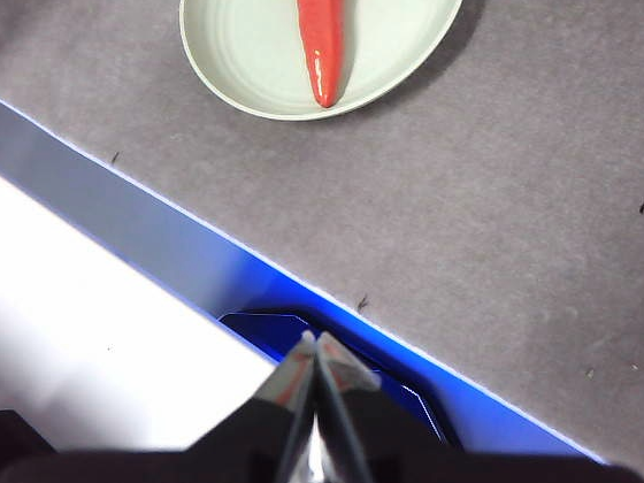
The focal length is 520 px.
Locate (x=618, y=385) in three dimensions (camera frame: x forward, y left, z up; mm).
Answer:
(270, -153, -75)

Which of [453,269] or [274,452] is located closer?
[274,452]

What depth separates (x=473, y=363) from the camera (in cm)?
29.0

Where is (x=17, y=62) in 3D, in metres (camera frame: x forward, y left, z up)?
(0.435, 0.254, 0.150)

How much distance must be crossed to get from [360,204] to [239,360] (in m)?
0.13

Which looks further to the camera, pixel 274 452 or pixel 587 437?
pixel 587 437

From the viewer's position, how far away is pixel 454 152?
0.32m

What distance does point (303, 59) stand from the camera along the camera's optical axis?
1.189ft

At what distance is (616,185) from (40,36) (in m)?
0.45

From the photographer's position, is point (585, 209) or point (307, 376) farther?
point (585, 209)

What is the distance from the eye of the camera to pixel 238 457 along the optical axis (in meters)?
0.06

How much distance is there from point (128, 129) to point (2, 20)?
0.18 meters

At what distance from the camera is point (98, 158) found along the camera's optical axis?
1.283 feet

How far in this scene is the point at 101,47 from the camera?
0.41m

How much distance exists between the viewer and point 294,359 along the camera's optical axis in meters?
0.11

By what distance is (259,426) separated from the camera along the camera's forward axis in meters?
0.09

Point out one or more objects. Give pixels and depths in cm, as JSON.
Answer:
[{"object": "plate", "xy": [252, 45], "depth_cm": 37.8}]

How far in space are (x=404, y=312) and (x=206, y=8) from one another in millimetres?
270
